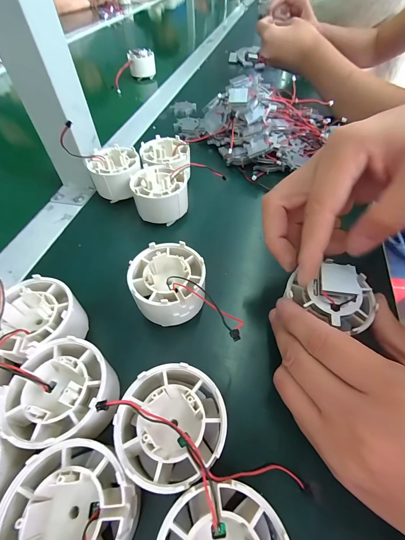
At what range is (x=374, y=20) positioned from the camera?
1.978ft

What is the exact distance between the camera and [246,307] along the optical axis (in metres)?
0.263

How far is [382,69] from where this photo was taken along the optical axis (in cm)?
68.2

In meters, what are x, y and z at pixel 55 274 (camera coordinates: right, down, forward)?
(-0.128, 0.004, 0.225)

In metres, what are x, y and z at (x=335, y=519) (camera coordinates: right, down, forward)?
(0.065, 0.121, 0.127)

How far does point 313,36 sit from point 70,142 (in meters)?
0.388

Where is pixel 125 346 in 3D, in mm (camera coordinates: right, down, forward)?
(-57, 57, 193)

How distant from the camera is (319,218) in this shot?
142 mm

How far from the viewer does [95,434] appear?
121 millimetres

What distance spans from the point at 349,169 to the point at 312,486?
166 millimetres

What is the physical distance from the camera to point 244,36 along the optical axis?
854mm

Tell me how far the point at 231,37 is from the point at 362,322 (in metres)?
1.021

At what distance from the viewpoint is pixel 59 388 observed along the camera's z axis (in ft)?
0.472

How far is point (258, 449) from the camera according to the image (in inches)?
5.78

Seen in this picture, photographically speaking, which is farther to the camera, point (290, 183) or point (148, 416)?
point (290, 183)

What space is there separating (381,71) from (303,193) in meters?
0.824

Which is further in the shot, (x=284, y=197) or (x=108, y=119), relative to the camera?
(x=108, y=119)

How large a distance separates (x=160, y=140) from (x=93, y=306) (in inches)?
7.66

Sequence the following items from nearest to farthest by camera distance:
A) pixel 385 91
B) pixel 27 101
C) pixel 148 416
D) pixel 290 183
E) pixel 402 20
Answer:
pixel 148 416, pixel 290 183, pixel 27 101, pixel 385 91, pixel 402 20

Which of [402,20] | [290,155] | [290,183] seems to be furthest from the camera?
[402,20]

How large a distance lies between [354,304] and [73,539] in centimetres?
17.3

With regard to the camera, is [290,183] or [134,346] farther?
[134,346]

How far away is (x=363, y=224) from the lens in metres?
0.139
